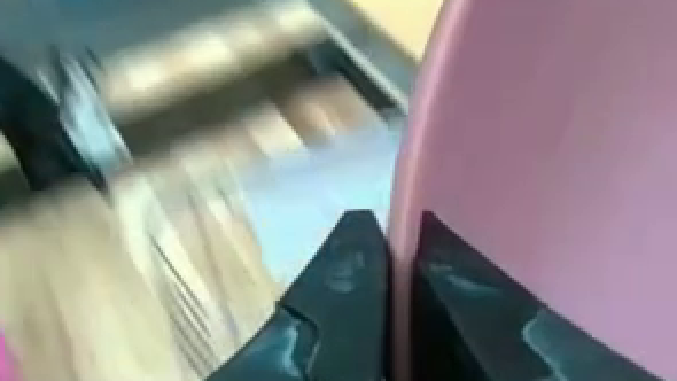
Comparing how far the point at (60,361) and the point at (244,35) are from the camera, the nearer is the point at (60,361).
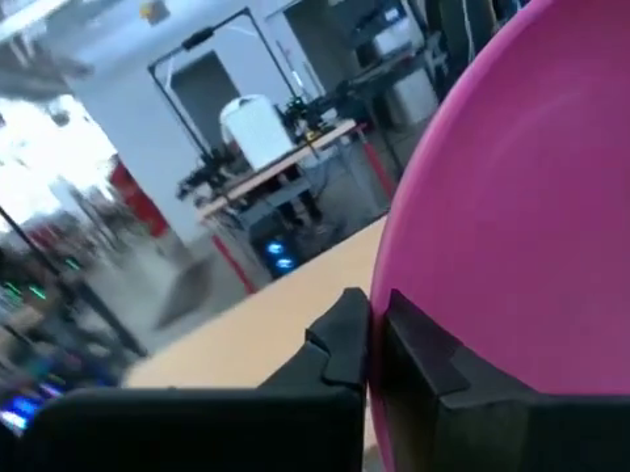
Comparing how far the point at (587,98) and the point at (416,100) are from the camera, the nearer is the point at (587,98).
